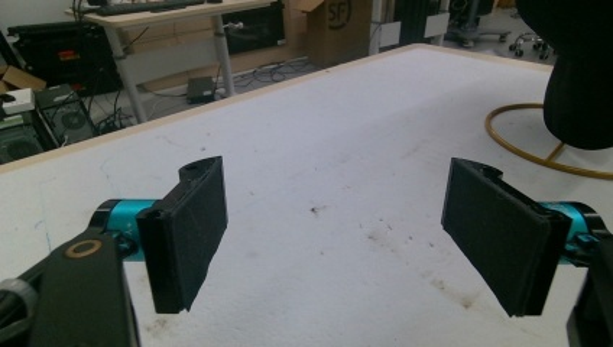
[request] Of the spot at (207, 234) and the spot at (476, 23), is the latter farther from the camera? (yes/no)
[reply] yes
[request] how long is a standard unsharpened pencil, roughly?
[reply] about 19 cm
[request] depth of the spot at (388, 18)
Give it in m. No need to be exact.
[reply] From the viewpoint of this photo, the spot at (388, 18) is 2.25 meters away.
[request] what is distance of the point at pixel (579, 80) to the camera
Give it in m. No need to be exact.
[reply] The point at pixel (579, 80) lies at roughly 0.29 meters from the camera.
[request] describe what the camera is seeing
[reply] Two black finger pads with teal fittings are held over a scuffed white tabletop, with a black object by a gold-coloured ring at the right and desks, computer gear and a cardboard box in the background.
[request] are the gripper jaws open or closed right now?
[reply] The gripper jaws are open.
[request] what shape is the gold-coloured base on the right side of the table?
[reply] a round ring
